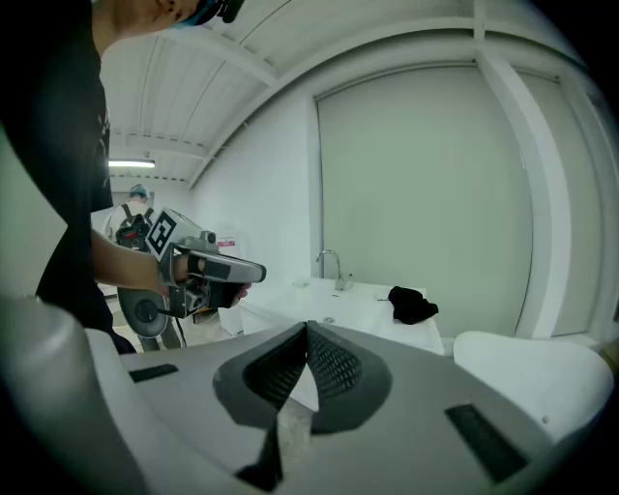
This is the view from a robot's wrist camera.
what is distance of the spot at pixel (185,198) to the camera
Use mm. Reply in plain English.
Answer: The camera sees the spot at pixel (185,198) at a depth of 3112 millimeters.
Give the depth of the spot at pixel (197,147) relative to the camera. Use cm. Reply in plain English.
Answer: In this image, the depth of the spot at pixel (197,147) is roughly 191.2 centimeters.
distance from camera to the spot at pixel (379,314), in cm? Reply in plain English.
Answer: The camera is separated from the spot at pixel (379,314) by 61.3 centimeters.
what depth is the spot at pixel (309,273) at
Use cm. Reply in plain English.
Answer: The spot at pixel (309,273) sits 108.4 centimeters from the camera.
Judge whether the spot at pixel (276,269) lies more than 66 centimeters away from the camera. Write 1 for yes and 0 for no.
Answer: 1
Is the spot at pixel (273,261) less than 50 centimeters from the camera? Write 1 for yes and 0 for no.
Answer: 0
